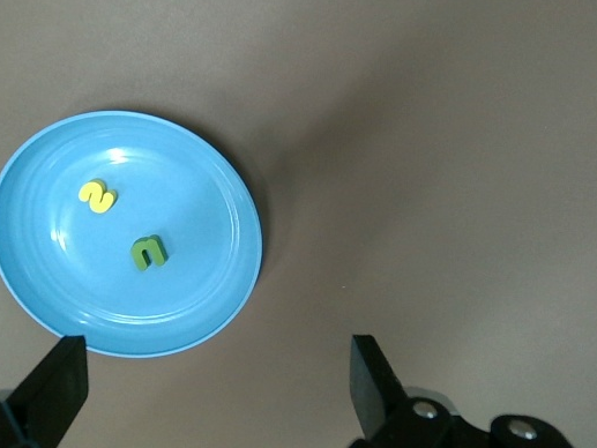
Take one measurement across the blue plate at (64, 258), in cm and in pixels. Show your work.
Actual size ≈ 19.7 cm
Opposite edges: (0, 175), (251, 291)
Size in pixels = √((251 − 0)² + (291 − 175)²) = 277 px
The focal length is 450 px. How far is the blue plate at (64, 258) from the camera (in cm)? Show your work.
Depth = focal length × actual size ÷ size in pixels = 450 × 19.7 ÷ 277 = 32.0 cm
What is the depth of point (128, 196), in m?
0.335
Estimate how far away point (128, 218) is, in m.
0.340
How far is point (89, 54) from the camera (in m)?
0.311
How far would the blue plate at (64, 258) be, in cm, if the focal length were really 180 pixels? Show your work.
Depth = focal length × actual size ÷ size in pixels = 180 × 19.7 ÷ 277 = 12.8 cm
